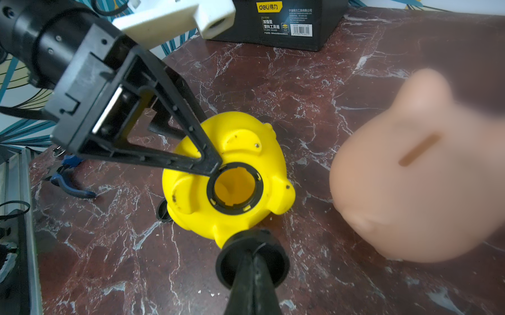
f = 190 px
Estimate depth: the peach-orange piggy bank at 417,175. 11cm.
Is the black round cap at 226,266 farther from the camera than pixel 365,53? No.
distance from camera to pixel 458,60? 26cm.
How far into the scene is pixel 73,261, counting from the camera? 26cm.
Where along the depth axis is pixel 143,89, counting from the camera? 10cm.
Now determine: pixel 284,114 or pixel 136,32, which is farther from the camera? Pixel 284,114.
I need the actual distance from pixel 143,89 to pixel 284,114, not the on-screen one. 22cm.
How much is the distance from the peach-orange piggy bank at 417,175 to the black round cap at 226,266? 12cm.
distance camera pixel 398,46 31cm.
